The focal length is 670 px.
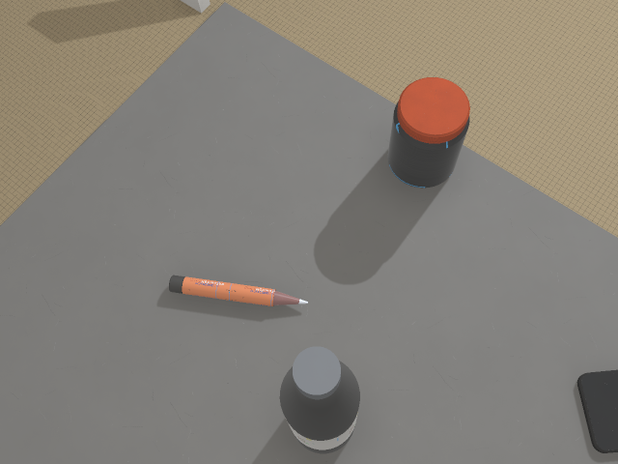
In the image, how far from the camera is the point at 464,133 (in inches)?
25.19

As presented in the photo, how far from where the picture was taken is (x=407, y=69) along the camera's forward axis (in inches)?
75.14

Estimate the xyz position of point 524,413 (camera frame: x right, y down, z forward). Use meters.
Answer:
(0.200, 0.168, 0.620)

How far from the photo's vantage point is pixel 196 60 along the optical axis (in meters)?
0.791

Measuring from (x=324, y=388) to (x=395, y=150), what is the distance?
33.1 cm

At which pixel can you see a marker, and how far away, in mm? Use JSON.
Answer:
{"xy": [231, 291], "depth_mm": 659}

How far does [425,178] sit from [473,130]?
1200 mm

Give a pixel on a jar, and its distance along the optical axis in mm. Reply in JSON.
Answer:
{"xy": [428, 131], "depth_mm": 620}

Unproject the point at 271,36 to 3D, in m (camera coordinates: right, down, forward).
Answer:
(-0.045, -0.235, 0.801)

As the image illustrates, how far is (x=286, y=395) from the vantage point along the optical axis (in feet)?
1.580

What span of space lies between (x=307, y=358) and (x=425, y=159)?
30.4 cm

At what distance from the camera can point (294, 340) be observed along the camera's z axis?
0.654 m

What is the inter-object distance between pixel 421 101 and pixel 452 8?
1.494m

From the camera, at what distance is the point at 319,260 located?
2.252 ft

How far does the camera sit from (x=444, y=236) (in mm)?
692

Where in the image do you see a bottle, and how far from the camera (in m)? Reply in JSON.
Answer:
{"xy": [320, 400], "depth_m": 0.428}

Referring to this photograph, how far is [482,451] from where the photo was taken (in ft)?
1.995
